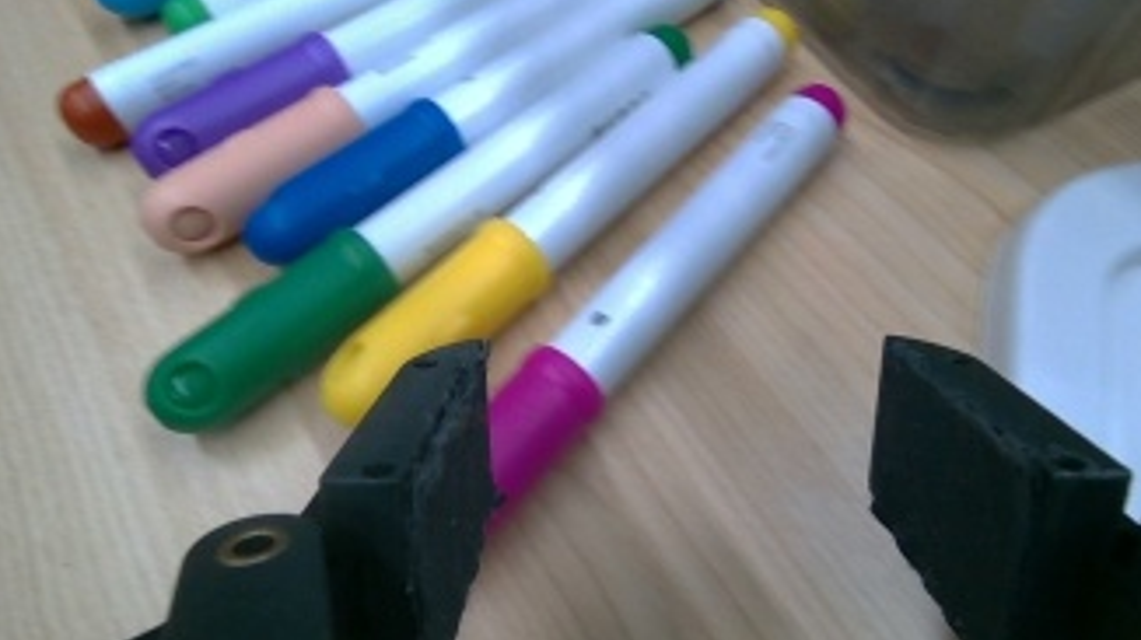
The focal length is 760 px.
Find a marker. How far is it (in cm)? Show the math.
Location: (467, 295)
Endpoints: (538, 190), (583, 243)
Size in the image = √((583 − 538)² + (243 − 190)²) = 70 px
Physical size ≈ 1.4 cm
Depth = focal length × physical size ÷ size in the image = 760 × 1.4 ÷ 70 = 15.2 cm
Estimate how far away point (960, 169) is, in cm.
17.4
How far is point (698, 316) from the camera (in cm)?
15.4
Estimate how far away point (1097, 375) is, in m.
0.14
